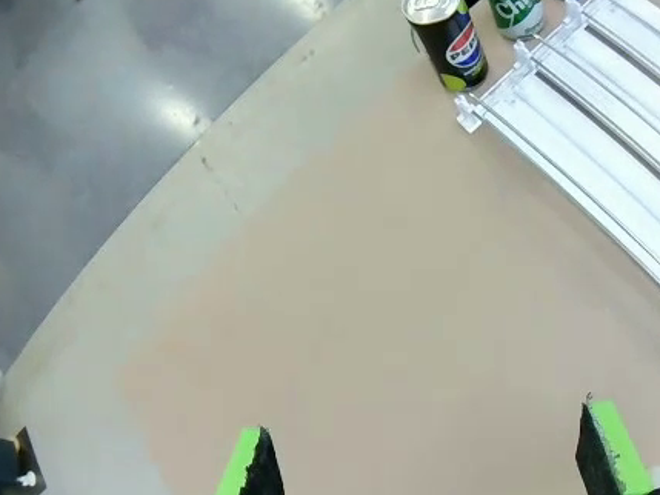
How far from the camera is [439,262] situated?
1.615ft

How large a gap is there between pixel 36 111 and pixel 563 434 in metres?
2.79

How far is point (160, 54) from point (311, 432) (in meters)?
2.01

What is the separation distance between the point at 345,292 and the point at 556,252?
19.7 centimetres

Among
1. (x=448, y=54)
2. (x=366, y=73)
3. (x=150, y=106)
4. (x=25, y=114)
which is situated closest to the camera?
(x=448, y=54)

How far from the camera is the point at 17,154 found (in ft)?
8.05

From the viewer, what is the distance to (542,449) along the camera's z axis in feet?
1.35

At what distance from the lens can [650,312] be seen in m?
0.40

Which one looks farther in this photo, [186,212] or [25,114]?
[25,114]

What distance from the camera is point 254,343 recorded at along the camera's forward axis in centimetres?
55.4

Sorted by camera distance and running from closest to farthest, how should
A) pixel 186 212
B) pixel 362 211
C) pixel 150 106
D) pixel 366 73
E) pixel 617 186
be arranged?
pixel 617 186 → pixel 362 211 → pixel 366 73 → pixel 186 212 → pixel 150 106

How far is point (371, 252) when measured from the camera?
524 millimetres

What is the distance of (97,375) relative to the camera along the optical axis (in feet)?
5.96

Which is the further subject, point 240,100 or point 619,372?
point 240,100

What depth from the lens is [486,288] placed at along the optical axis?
1.535 feet

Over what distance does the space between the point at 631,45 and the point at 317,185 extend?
34.5cm

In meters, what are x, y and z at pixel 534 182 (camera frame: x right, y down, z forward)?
(0.181, -0.060, 0.472)

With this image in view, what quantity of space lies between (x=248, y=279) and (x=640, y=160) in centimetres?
39.9

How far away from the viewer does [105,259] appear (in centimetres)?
194.0

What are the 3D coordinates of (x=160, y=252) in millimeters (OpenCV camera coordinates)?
(-572, 15, 1828)

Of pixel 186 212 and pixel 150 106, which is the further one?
pixel 150 106

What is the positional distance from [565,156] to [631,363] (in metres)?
0.19

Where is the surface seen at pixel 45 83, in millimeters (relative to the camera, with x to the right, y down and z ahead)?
(-1463, -839, 2519)
